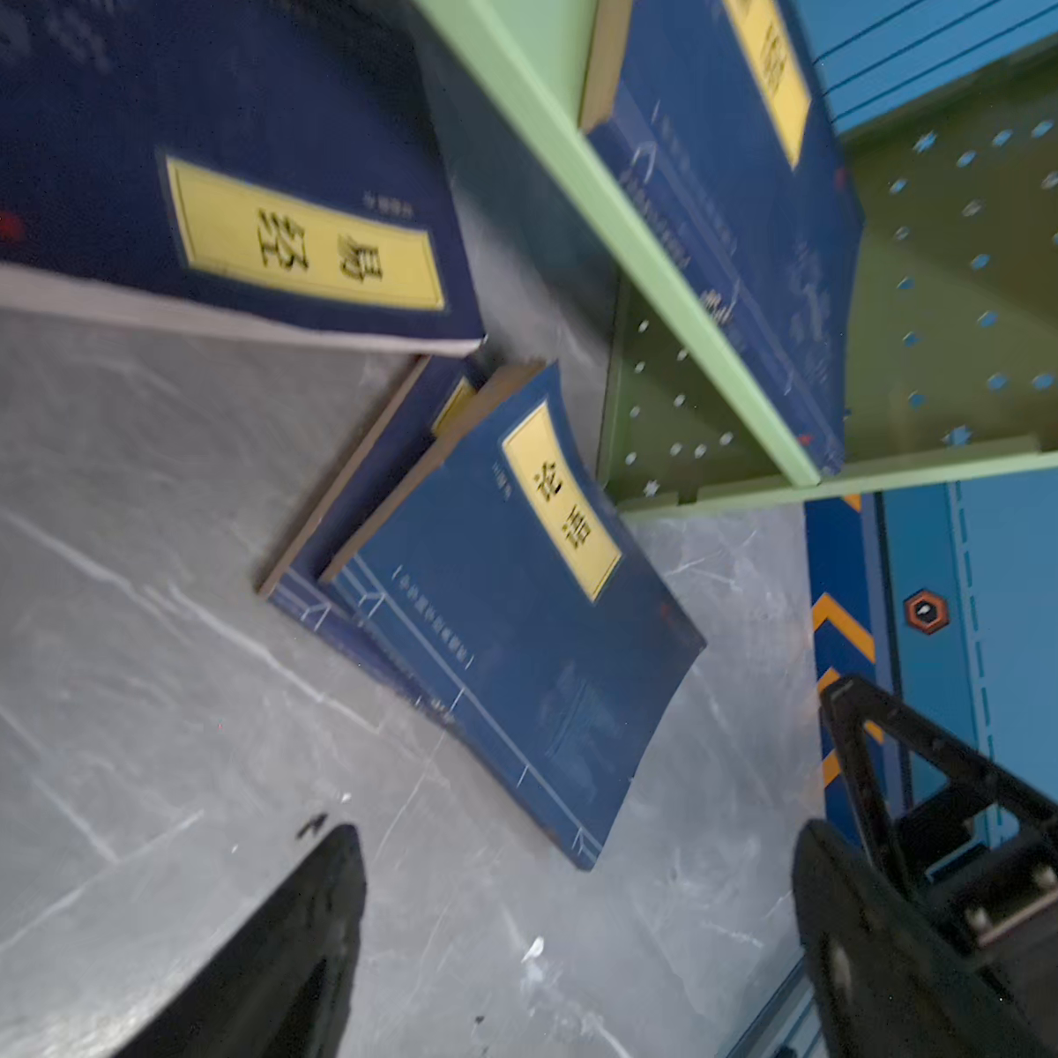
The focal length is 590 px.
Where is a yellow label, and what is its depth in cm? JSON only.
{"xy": [255, 236], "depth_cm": 18.9}
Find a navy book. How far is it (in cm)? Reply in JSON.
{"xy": [495, 578], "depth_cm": 24.7}
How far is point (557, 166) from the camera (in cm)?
14.1
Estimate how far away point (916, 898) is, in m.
0.18
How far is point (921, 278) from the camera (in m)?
0.28
